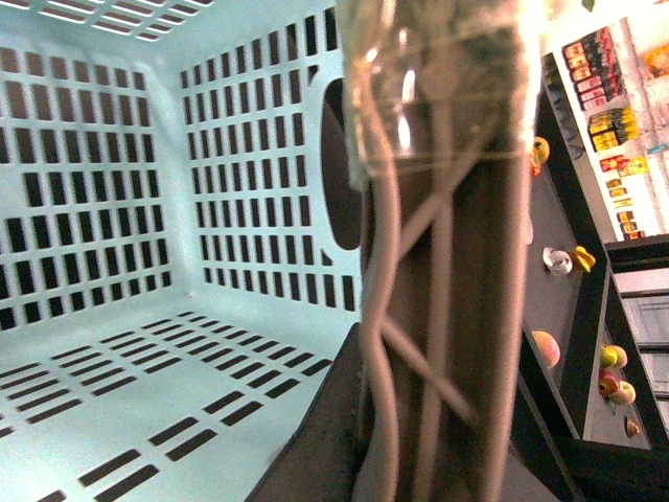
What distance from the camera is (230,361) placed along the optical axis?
0.266 meters

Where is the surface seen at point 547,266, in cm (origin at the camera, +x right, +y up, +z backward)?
(59.8, -2.7, -116.3)

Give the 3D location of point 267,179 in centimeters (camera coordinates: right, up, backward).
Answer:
(-4.9, 5.7, -30.9)

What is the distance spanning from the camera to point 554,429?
0.891m

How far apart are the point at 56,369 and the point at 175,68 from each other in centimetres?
22.1

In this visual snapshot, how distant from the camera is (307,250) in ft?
0.988

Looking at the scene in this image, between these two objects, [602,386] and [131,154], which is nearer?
[131,154]

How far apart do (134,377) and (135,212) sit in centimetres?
13.6

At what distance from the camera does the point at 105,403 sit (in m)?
0.233

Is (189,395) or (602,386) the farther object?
(602,386)

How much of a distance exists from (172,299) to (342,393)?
1.005 feet

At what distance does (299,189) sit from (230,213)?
0.071m

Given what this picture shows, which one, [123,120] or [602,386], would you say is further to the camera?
[602,386]

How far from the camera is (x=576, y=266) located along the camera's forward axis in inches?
50.61

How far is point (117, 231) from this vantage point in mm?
320

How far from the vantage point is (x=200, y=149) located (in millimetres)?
327

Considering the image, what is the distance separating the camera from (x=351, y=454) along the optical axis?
2.59 inches
